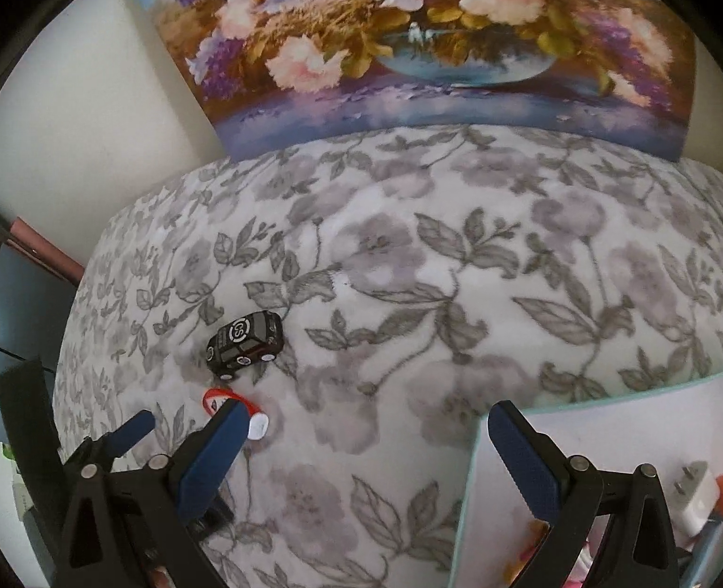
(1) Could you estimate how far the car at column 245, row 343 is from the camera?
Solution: roughly 184 millimetres
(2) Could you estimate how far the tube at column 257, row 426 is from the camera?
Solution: roughly 171 millimetres
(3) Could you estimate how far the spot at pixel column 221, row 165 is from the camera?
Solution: roughly 354 millimetres
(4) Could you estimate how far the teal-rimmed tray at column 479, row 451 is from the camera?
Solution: roughly 133 millimetres
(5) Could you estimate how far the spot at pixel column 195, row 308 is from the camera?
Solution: roughly 246 millimetres
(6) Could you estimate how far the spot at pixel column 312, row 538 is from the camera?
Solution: roughly 136 millimetres
